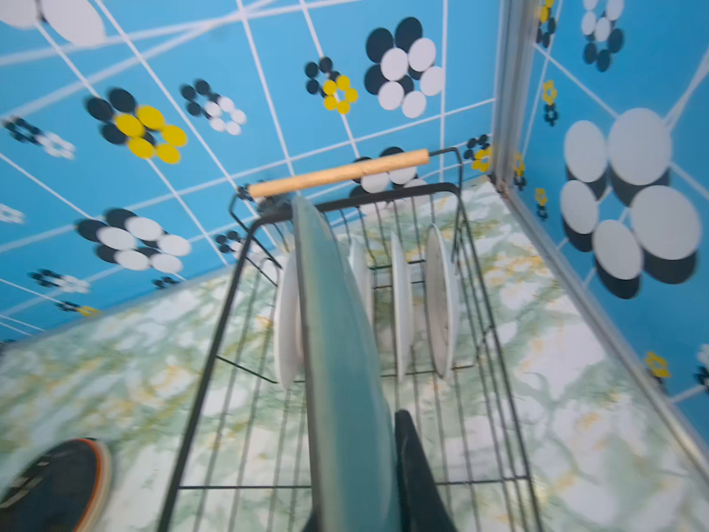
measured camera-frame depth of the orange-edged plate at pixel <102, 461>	46 centimeters.
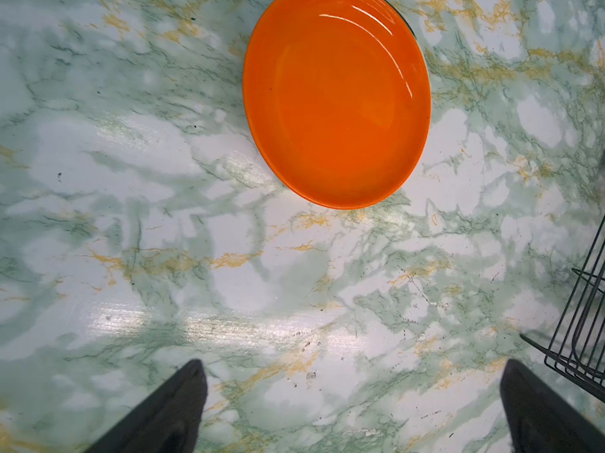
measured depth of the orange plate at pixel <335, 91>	24 centimeters.
